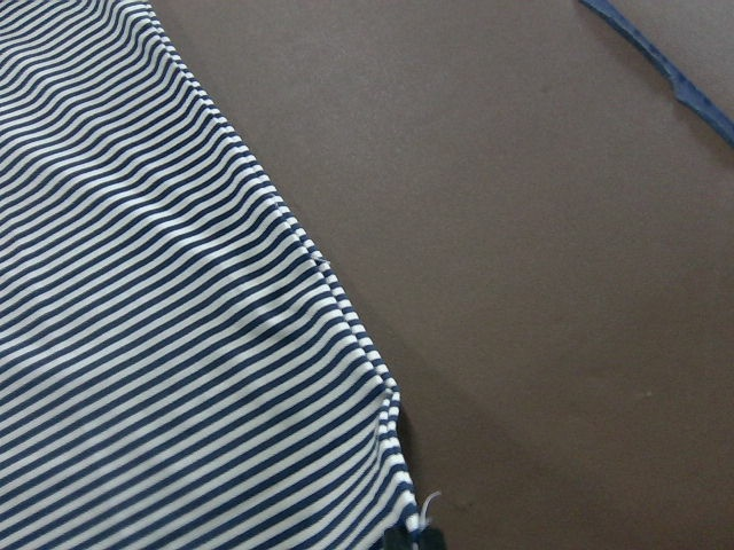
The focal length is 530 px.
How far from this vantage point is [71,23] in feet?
0.92

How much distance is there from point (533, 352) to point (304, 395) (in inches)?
3.46

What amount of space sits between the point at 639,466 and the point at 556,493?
2.9 cm

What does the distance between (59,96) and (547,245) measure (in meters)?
0.24

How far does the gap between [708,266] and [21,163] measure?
30.1 cm

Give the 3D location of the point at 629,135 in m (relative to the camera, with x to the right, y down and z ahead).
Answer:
(0.106, -0.056, 0.216)

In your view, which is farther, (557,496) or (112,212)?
(112,212)

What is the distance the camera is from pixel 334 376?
20.2 cm

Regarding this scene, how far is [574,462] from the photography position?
0.18 meters

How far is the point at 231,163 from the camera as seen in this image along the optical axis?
0.24m

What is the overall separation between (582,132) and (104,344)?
21.8 cm

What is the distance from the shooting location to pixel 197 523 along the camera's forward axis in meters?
0.20

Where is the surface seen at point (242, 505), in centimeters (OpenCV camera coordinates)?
(-4.6, 8.6, 19.5)

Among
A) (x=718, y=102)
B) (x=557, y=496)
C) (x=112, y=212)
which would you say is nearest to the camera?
(x=557, y=496)

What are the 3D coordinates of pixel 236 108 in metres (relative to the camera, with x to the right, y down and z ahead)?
(-0.062, -0.078, 0.249)

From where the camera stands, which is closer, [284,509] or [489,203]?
[284,509]

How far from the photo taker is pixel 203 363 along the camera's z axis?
0.21m

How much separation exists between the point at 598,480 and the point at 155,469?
0.16 meters

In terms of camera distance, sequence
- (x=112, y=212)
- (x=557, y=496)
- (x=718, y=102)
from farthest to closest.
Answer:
(x=112, y=212) → (x=718, y=102) → (x=557, y=496)

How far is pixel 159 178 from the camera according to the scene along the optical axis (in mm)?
242

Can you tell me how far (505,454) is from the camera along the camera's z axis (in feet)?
0.62

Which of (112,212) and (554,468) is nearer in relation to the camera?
(554,468)

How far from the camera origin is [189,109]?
24.9cm
